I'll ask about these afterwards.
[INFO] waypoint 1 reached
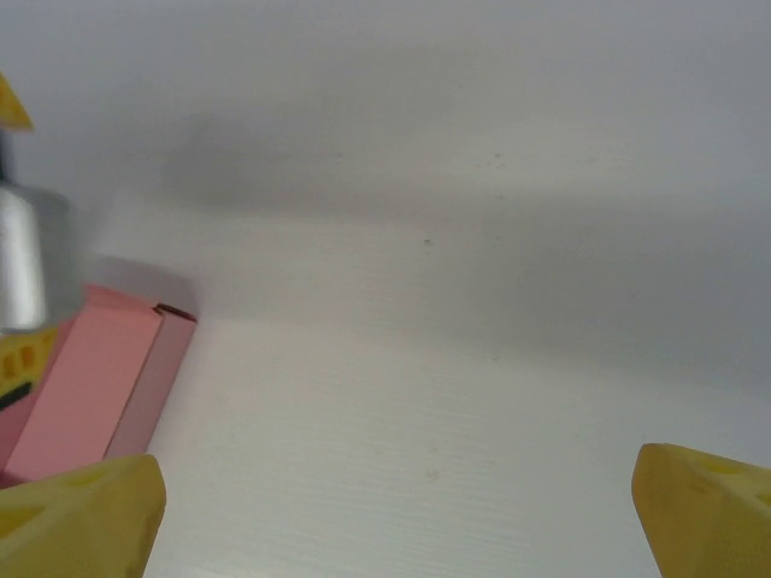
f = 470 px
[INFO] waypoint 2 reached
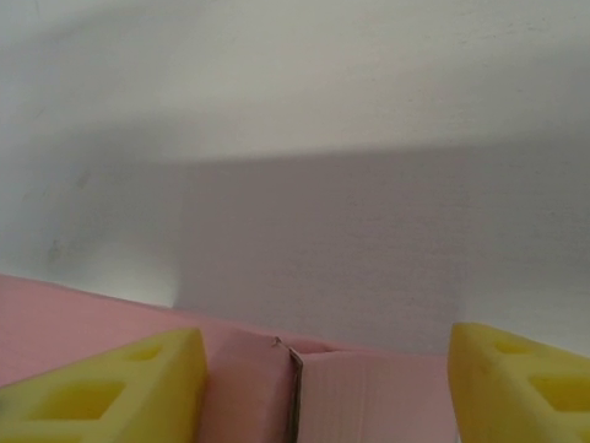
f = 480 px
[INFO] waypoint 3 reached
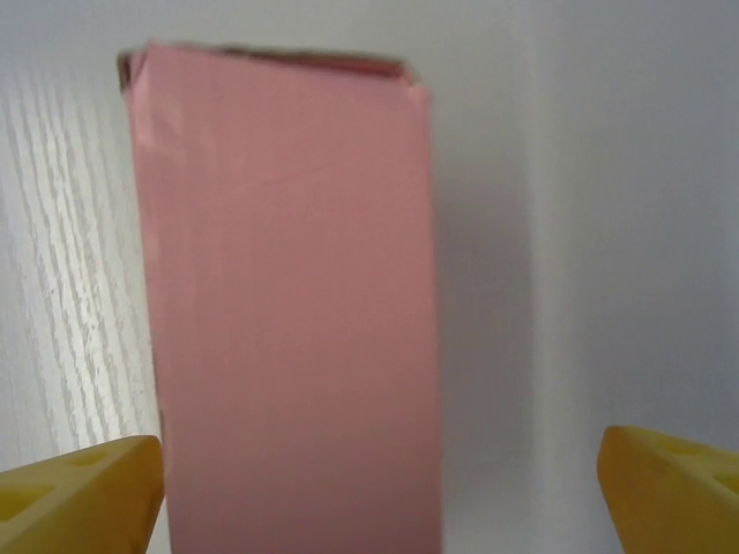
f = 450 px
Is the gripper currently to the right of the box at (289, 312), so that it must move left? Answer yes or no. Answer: yes
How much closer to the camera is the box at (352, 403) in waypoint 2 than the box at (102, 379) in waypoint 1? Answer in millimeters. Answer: 202 mm
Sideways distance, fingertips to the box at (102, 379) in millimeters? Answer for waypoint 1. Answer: 186 mm left
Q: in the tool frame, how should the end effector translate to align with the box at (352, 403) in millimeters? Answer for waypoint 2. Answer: 6 mm right and 16 mm down
